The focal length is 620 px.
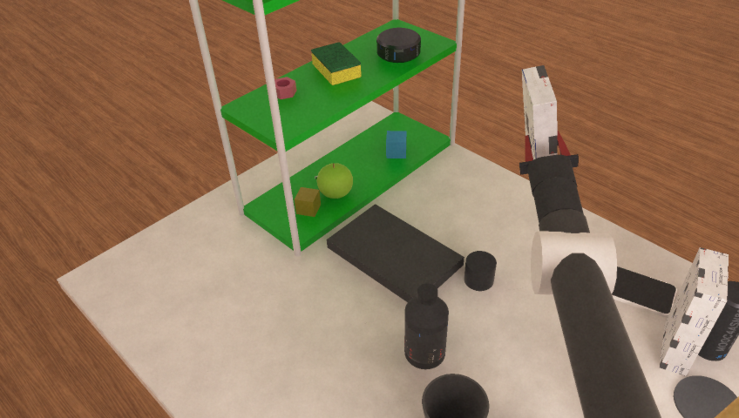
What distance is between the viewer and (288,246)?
1175 mm

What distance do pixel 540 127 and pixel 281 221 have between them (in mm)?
526

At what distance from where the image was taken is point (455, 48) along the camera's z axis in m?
1.24

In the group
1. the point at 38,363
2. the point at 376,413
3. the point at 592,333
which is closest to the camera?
the point at 592,333

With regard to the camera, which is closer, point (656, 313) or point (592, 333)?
point (592, 333)

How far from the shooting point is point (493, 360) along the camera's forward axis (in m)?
0.98

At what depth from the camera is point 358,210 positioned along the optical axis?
4.097ft

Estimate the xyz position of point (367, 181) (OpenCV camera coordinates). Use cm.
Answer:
(-0.5, -5.7, 129.2)

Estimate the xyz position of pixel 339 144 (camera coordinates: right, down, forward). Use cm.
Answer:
(-6.9, -14.9, 142.1)

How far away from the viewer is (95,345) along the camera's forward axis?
1.85 meters

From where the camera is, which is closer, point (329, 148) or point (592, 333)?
point (592, 333)

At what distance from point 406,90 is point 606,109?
34.71 inches

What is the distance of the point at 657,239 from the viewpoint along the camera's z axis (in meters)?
2.10

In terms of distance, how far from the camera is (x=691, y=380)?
36.80 inches

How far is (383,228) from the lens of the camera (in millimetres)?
1175

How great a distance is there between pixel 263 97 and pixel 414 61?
11.72 inches

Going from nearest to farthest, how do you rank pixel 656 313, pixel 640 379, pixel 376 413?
pixel 640 379 → pixel 376 413 → pixel 656 313

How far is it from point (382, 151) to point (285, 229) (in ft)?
1.01

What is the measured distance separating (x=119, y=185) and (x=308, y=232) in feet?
4.94

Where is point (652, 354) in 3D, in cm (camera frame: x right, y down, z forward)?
(44.4, 22.9, 97.5)

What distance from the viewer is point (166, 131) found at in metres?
2.68

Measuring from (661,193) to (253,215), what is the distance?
5.480 ft

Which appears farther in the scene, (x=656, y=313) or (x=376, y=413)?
(x=656, y=313)
